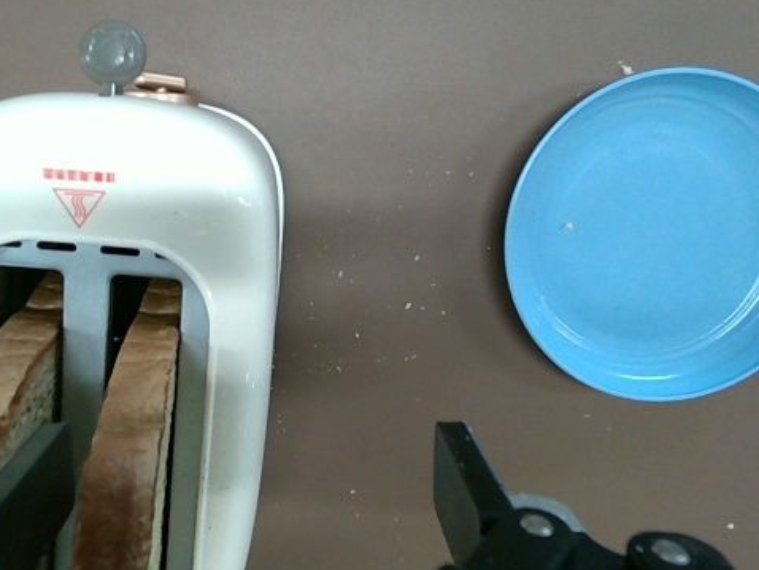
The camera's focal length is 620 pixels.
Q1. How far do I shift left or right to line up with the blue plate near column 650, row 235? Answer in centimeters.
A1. The side offset from the fingertips to the blue plate near column 650, row 235 works out to 22.8 cm right.

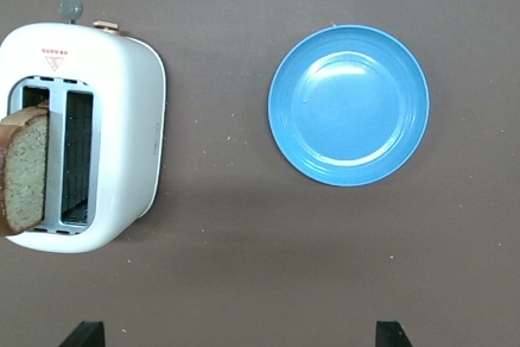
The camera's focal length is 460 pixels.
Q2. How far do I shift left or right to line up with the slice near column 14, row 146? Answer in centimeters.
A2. The side offset from the fingertips to the slice near column 14, row 146 works out to 20.2 cm left.

